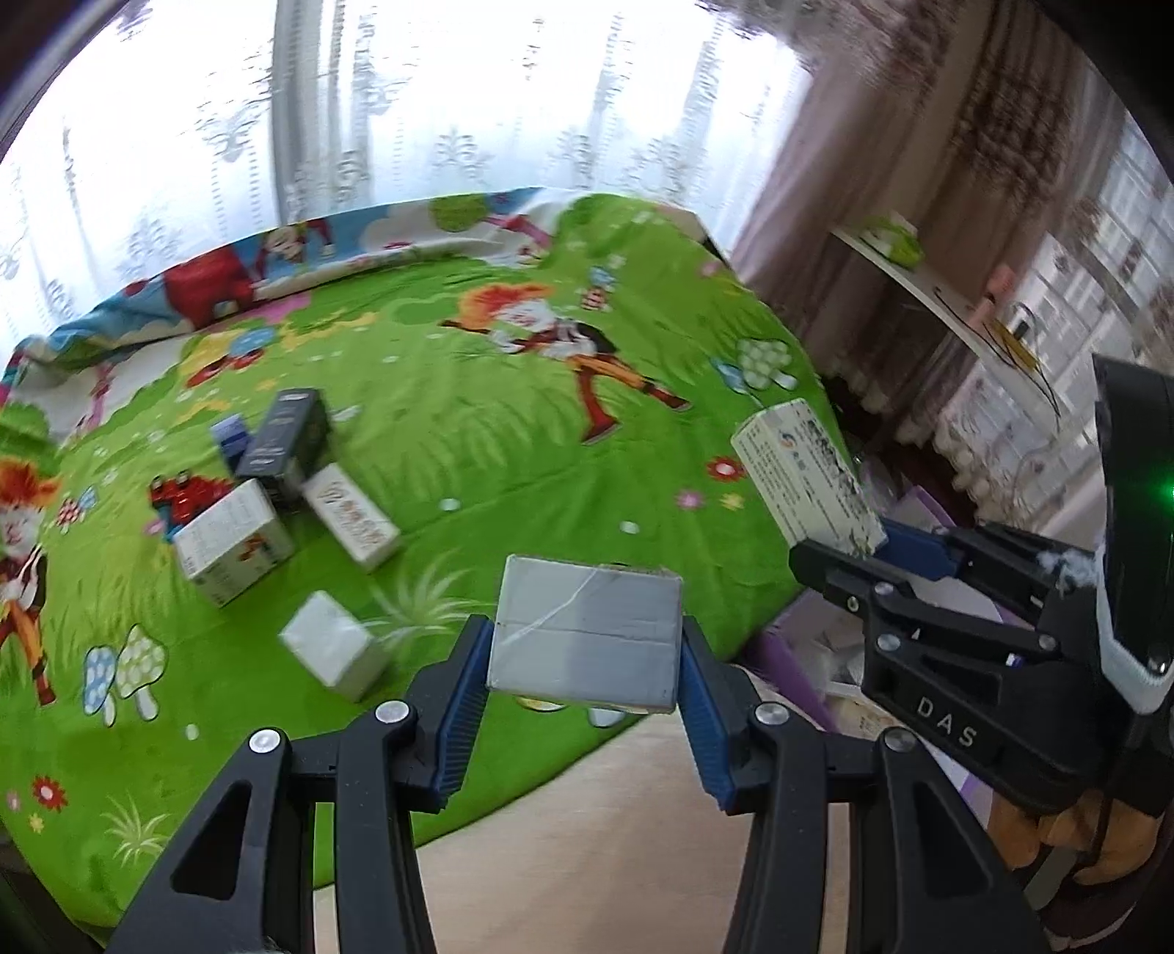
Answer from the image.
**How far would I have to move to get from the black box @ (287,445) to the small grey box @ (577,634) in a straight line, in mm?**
~247 mm.

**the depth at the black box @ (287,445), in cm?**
~24.6 cm.

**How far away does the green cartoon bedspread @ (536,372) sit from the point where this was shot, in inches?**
~15.0 in.

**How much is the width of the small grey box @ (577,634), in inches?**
~1.7 in.

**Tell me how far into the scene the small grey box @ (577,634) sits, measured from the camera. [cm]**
~9.9 cm.

